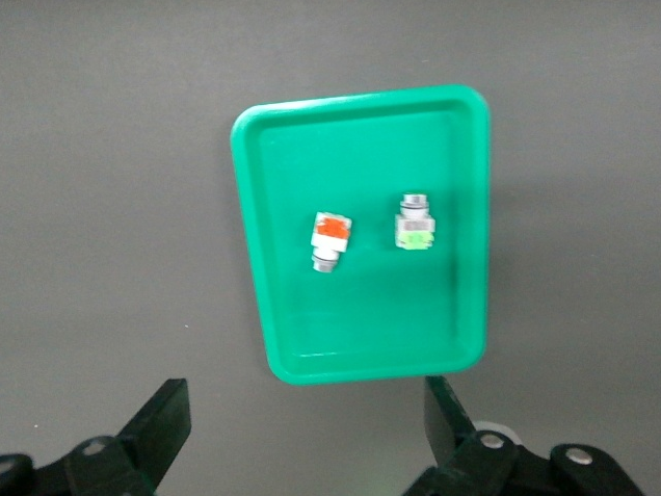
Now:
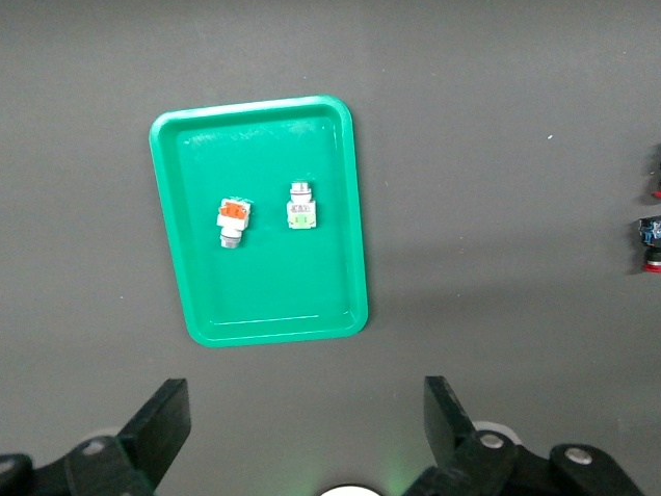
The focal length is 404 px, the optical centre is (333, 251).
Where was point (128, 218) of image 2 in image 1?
[196, 235]
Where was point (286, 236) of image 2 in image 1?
[391, 256]
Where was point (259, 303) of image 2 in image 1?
[351, 332]
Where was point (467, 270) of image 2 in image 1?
[597, 294]
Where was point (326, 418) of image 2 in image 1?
[419, 455]
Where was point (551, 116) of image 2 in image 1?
out of view
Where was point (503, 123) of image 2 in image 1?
out of view
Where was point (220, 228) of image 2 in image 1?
[314, 248]
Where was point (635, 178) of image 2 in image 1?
out of view
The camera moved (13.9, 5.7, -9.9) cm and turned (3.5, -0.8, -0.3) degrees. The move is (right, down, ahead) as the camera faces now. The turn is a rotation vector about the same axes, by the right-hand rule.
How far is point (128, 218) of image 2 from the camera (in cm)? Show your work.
Match in image 1: (196, 235)
Lens distortion: small
Corrected for the turn = (196, 235) rotated by (-3.5, 0.8, 0.3) degrees = (202, 259)
Parallax in x = 202 − 128 = 74 px
Pixels from centre = 202 − 333 = -131 px
Depth = (focal length × move right − pixels from centre × move ahead) / parallax = (404 × 13.9 − (-131) × (-9.9)) / 74 = (5615.6 − 1296.9) / 74 = 4318.7 / 74 = 58.4 cm
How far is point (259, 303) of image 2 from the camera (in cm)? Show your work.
Match in image 1: (351, 332)
Lens distortion: small
Corrected for the turn = (351, 332) rotated by (-3.5, 0.8, 0.3) degrees = (356, 358)
Parallax in x = 356 − 259 = 97 px
Pixels from centre = 356 − 333 = 23 px
Depth = (focal length × move right − pixels from centre × move ahead) / parallax = (404 × 13.9 − 23 × (-9.9)) / 97 = (5615.6 − (-227.7)) / 97 = 5843.3 / 97 = 60.2 cm
